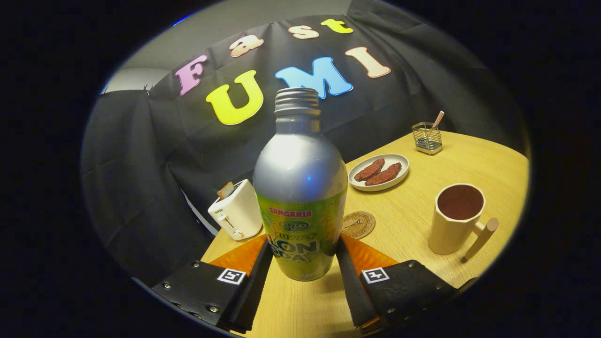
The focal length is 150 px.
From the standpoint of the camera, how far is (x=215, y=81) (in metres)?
0.60

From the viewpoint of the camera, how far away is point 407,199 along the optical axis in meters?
0.30

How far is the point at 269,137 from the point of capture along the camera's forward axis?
0.71 metres

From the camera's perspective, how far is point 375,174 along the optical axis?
45.9 centimetres

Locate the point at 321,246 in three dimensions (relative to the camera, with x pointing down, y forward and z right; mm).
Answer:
(61, 102, 12)

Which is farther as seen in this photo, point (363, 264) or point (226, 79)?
point (226, 79)

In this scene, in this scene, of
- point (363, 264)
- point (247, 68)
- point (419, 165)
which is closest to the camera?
point (363, 264)

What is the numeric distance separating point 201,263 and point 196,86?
3.360ft

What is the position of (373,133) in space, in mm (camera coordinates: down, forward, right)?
(-255, 740, 369)

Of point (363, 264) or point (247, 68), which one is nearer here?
point (363, 264)

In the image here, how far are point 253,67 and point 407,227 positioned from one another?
0.98 m

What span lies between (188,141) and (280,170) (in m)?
0.89

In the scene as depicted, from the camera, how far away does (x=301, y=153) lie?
0.271ft

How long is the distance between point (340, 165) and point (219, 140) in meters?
0.78

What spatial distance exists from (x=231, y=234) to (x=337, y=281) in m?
0.37

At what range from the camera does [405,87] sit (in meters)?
0.63

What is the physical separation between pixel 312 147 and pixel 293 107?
0.03m

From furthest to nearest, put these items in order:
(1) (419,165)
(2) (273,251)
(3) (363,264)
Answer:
(1) (419,165)
(2) (273,251)
(3) (363,264)

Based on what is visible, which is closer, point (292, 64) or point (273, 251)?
point (273, 251)

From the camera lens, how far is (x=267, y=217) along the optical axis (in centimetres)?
9.6

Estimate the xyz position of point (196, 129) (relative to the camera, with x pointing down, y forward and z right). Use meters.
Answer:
(-0.285, 0.655, -0.595)

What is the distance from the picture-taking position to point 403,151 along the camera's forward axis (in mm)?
528

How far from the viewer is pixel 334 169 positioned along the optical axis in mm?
87
